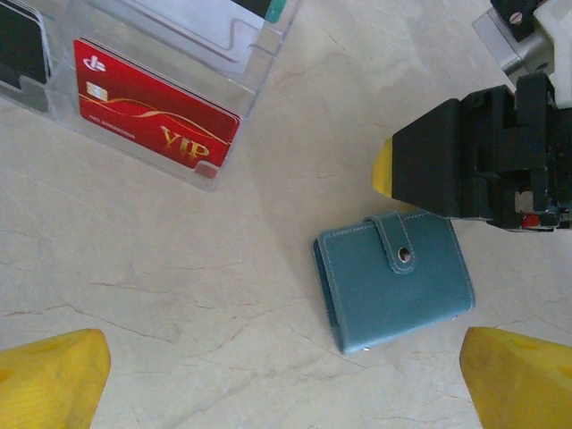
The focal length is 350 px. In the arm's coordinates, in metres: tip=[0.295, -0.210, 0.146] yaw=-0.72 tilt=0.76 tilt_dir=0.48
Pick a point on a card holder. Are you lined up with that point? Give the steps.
Card holder: at (394, 274)
Going straight down, the gripper lands at: (214, 323)
Gap right in the image ≈ 0.111 m
Gap up in the image ≈ 0.028 m
Image right, in the arm's axes = (cos(yaw), sin(yaw)) = (cos(-0.72), sin(-0.72)) = (0.752, -0.659)
Image up, in the arm's axes = (-sin(yaw), cos(yaw)) = (0.659, 0.752)
Move = gap right × image right + gap up × image up = 0.111 × (0.752, -0.659) + 0.028 × (0.659, 0.752) = (0.102, -0.052) m
Goal = tip + move = (0.295, -0.210) + (0.102, -0.052) = (0.397, -0.262) m
Distance to move = √(0.102² + (-0.052)²) = 0.114 m
Lined up (within 0.02 m)? 0.114 ≥ 0.02, so no
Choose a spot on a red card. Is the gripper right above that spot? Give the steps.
Red card: at (123, 98)
Going straight down, the gripper lands at: (214, 323)
Gap right in the image ≈ -0.057 m
Gap up in the image ≈ 0.118 m
Image right, in the arm's axes = (cos(yaw), sin(yaw)) = (cos(-0.72), sin(-0.72)) = (0.752, -0.659)
Image up, in the arm's axes = (-sin(yaw), cos(yaw)) = (0.659, 0.752)
Move = gap right × image right + gap up × image up = -0.057 × (0.752, -0.659) + 0.118 × (0.659, 0.752) = (0.035, 0.126) m
Goal = tip + move = (0.295, -0.210) + (0.035, 0.126) = (0.330, -0.084) m
Distance to move = √(0.035² + 0.126²) = 0.131 m
Lined up (within 0.02 m)? 0.131 ≥ 0.02, so no
